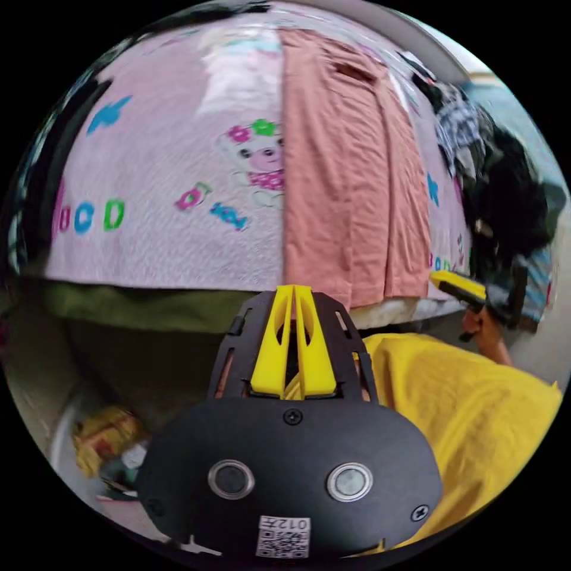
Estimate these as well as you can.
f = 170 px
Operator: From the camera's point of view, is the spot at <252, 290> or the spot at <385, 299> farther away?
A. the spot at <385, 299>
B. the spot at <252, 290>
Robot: A.
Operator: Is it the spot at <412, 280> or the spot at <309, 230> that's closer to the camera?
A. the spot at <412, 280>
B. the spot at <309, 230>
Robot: B.
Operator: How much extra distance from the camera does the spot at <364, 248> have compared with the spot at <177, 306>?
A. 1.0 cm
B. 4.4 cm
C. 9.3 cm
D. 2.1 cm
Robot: B.
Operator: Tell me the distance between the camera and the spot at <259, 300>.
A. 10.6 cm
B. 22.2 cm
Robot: A.
